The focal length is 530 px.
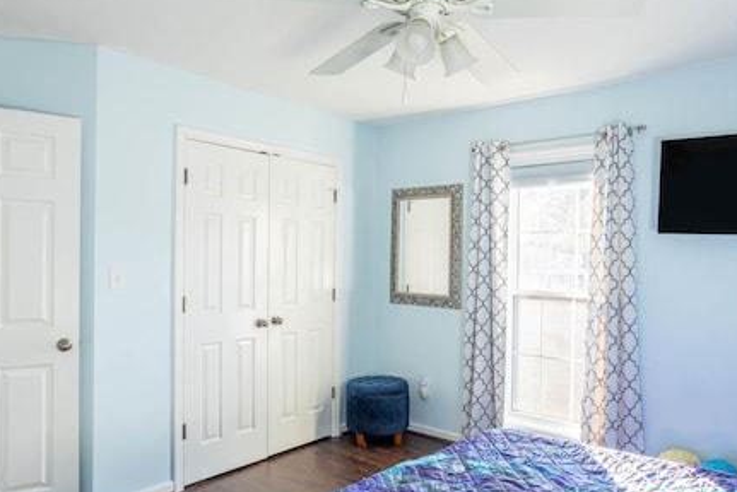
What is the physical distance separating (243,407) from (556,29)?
2.84 m

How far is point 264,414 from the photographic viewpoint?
362 cm

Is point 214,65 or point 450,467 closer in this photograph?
point 450,467

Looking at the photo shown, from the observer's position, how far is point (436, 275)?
400 centimetres

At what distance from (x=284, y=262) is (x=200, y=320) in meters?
0.73

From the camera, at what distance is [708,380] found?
280 cm

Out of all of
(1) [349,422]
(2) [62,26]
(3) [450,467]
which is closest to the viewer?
(3) [450,467]

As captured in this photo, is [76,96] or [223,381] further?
[223,381]

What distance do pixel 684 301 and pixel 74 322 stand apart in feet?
10.7

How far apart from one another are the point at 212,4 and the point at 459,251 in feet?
7.39

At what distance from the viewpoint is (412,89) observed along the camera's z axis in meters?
3.40

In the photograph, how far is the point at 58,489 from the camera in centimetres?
266

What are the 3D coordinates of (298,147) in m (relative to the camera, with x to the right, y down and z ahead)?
(-0.49, -0.69, 3.86)

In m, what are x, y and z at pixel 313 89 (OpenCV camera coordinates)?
(-0.34, -0.99, 3.48)

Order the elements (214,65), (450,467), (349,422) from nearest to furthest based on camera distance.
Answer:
1. (450,467)
2. (214,65)
3. (349,422)

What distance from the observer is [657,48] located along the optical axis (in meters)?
2.62

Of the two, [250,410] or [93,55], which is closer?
[93,55]

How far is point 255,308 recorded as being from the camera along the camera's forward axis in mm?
3575

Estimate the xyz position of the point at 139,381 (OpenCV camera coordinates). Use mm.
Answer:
(-1252, 753, 2985)

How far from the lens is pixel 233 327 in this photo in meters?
3.44

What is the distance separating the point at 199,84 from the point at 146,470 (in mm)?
2241

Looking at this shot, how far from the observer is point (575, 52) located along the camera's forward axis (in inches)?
107

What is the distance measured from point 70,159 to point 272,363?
5.72 feet
